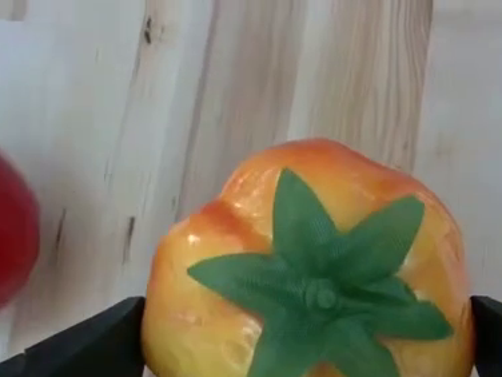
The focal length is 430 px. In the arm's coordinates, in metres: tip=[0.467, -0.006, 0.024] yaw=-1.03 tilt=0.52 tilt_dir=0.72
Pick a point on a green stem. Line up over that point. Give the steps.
Green stem: at (303, 308)
Going straight down, the gripper lands at: (308, 320)
Offset right in the picture ≈ 0.000 m
Offset up in the picture ≈ 0.002 m
Picture right, in the arm's axes = (cos(yaw), sin(yaw)) = (cos(-1.03), sin(-1.03)) = (0.515, -0.857)
Picture up, in the arm's axes = (-sin(yaw), cos(yaw)) = (0.857, 0.515)
Move = offset right · picture right + offset up · picture up = 0.000 · (0.515, -0.857) + 0.002 · (0.857, 0.515) = (0.002, 0.001) m
New position = tip + move = (0.467, -0.006) + (0.002, 0.001) = (0.469, -0.005) m
Distance to move = √(0.002² + 0.001²) = 0.002 m
Lined up already (within 0.02 m)? 0.002 < 0.02, so yes
